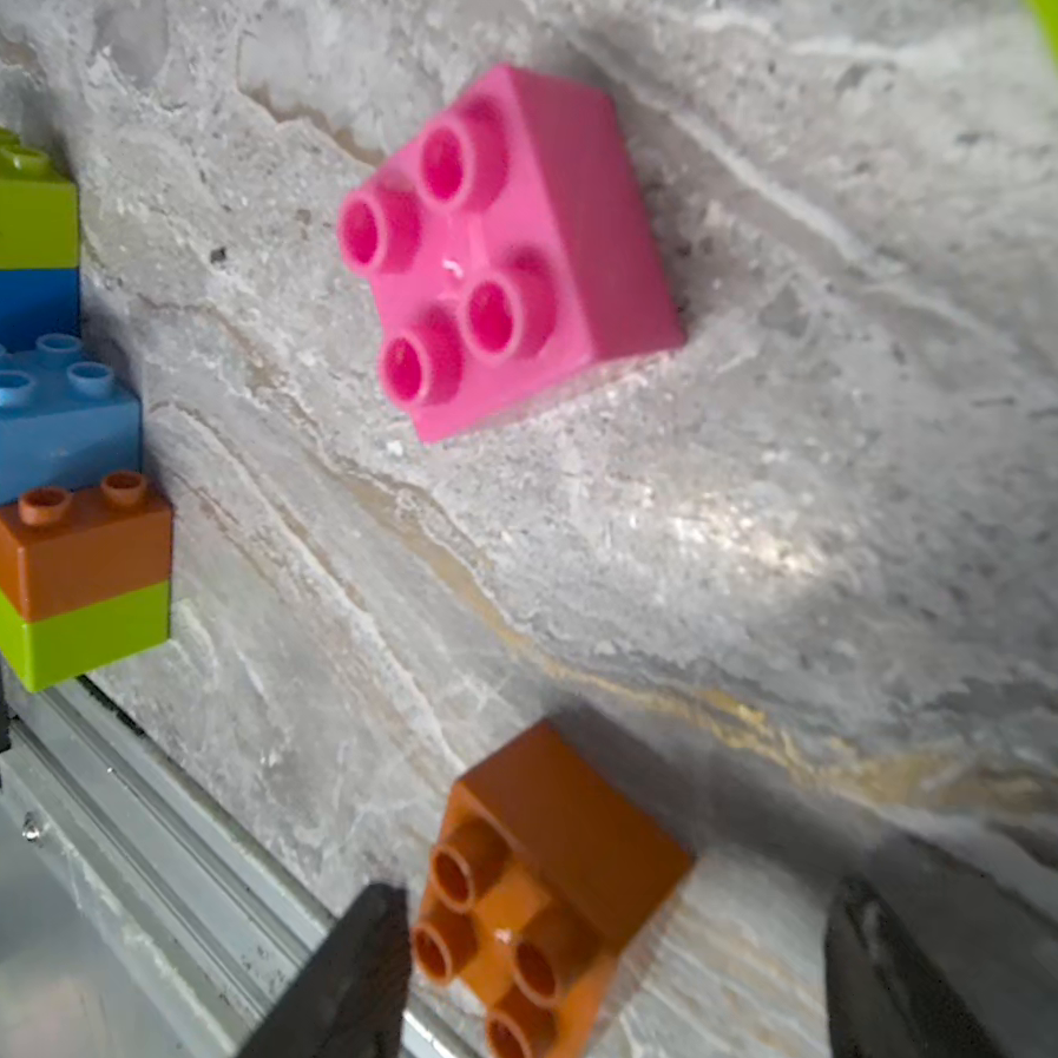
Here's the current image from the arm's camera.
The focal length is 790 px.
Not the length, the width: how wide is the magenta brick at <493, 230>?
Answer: Approximately 35mm
